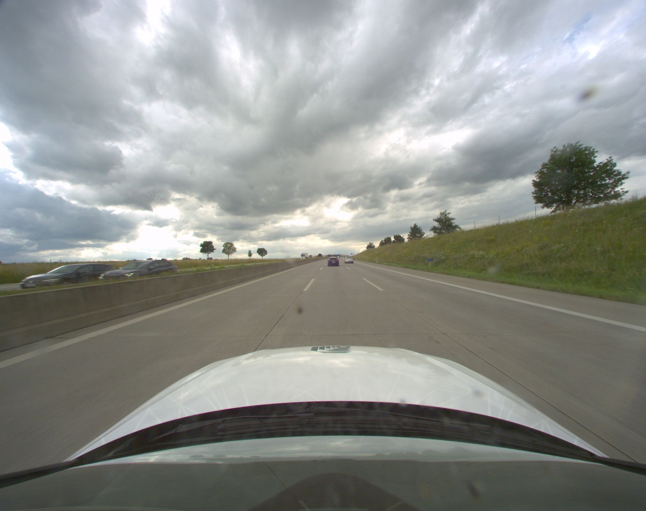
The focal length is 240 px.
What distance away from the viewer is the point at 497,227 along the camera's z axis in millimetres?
30292

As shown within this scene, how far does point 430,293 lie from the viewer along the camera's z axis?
372 inches

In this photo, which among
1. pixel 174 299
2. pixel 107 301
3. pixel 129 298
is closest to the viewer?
pixel 107 301

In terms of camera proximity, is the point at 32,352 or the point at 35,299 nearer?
the point at 32,352

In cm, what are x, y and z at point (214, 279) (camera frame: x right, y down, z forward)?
(-556, 124, 1188)

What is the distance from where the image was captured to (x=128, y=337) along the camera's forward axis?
15.4ft

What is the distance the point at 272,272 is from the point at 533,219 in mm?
27462

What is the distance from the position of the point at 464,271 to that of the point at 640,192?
41.4 feet

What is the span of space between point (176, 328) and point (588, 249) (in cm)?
2044

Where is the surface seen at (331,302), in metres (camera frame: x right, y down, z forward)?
(0.12, 1.56, 7.94)

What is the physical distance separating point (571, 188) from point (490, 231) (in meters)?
8.00

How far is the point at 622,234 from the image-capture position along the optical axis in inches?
535

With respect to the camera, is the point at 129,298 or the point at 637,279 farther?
the point at 637,279

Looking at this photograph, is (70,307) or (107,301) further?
(107,301)

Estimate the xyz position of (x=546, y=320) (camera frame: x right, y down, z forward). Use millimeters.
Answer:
(4908, 1474, 5408)

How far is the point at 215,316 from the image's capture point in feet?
20.3

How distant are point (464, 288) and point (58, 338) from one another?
12.7 m

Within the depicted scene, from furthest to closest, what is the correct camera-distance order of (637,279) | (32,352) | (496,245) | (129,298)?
1. (496,245)
2. (637,279)
3. (129,298)
4. (32,352)

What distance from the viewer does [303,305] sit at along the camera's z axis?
7.49 metres

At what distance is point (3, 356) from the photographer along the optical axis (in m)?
3.86

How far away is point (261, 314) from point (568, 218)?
86.6ft

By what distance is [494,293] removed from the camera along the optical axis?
366 inches

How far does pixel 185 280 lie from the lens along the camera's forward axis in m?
9.60
